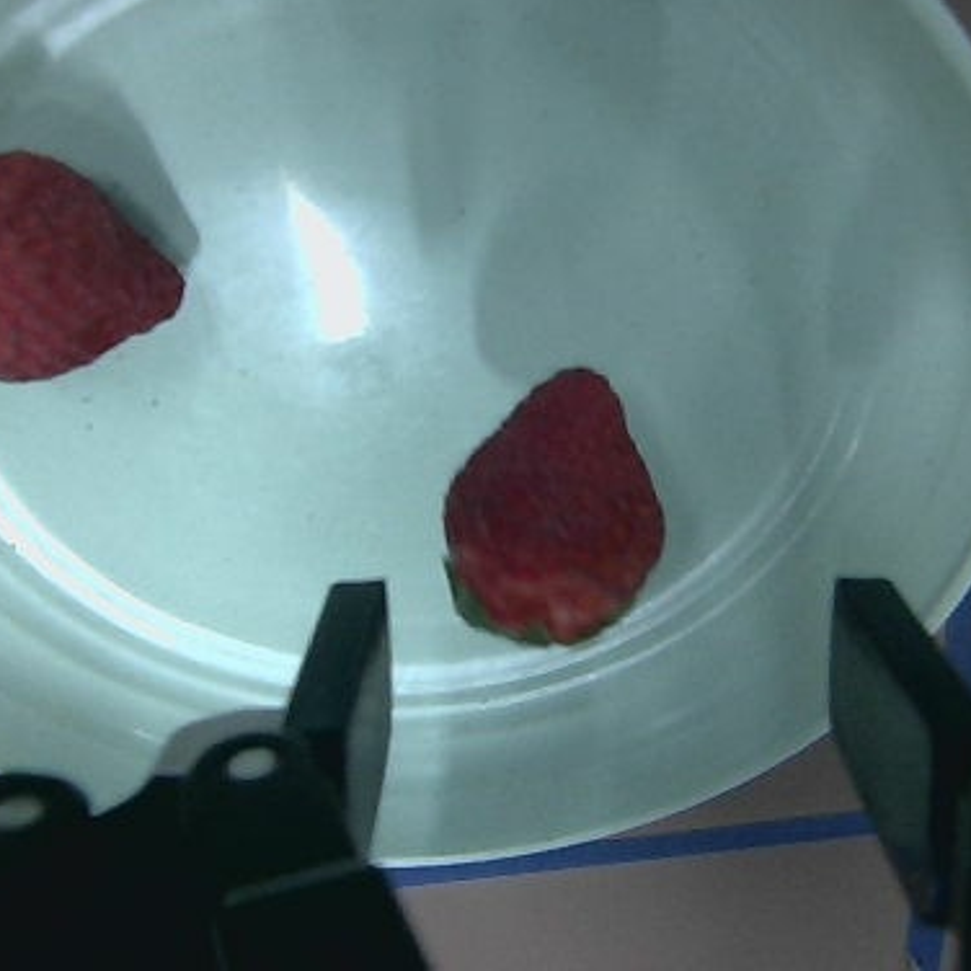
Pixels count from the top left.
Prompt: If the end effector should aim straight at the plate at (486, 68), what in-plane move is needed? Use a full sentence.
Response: Move 17 millimetres left and 74 millimetres up to align with the plate.

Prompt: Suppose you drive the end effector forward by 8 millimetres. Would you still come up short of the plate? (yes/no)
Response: yes

